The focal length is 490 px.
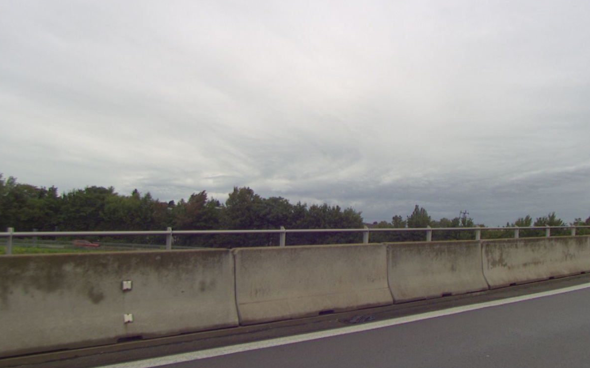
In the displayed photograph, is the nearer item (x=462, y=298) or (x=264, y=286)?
(x=264, y=286)

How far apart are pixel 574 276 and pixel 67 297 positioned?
12.3 meters

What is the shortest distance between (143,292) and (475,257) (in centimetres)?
697

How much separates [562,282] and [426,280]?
211 inches

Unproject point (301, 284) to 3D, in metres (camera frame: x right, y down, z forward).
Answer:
(0.10, 1.46, 7.36)

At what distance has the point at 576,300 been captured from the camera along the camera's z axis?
29.4ft

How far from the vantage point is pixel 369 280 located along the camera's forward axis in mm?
8150

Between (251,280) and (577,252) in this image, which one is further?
(577,252)

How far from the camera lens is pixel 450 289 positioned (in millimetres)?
9260

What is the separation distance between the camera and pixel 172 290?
243 inches

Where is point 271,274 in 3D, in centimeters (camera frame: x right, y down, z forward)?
(-33, 127, 705)

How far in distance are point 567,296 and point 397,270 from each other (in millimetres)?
3776

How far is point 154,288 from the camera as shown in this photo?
606cm

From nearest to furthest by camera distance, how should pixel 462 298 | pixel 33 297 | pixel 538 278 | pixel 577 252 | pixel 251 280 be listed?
pixel 33 297 → pixel 251 280 → pixel 462 298 → pixel 538 278 → pixel 577 252

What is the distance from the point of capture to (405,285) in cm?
863

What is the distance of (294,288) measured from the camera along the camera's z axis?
7250 millimetres

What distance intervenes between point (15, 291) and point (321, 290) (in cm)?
417

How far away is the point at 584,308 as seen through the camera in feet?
26.5

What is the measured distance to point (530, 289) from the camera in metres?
10.8

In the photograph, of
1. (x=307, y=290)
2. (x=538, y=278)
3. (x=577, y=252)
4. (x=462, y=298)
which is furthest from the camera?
(x=577, y=252)

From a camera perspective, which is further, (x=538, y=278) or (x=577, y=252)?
(x=577, y=252)

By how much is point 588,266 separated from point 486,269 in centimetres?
515

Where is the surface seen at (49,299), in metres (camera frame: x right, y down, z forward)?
(-2.71, 1.22, 5.38)
